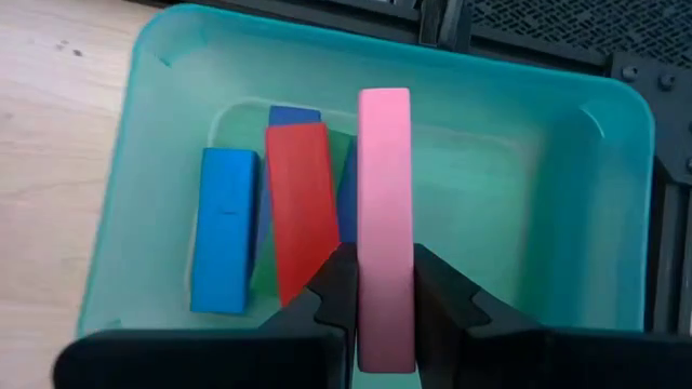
- Set the gripper width for the blue bar at pixel (225, 229): how wide is it?
(1) 27 mm
(2) 15 mm
- 1
- How far do you reckon the red bar at pixel (303, 200) is from the long pink bar at pixel (385, 205)?
(1) 117 mm
(2) 57 mm
(3) 495 mm
(4) 241 mm
- 2
- For the teal tray and the long pink bar at pixel (385, 205), which is farther from the camera?
(1) the long pink bar
(2) the teal tray
- 2
- Please estimate the real-world length of the blue bar at pixel (225, 229), taking its longest visible dimension.
(1) 334 mm
(2) 158 mm
(3) 75 mm
- 3
- What depth would a depth sensor at the camera report for the red bar at pixel (303, 200)?
(1) 294 mm
(2) 203 mm
(3) 97 mm
(4) 140 mm
- 4
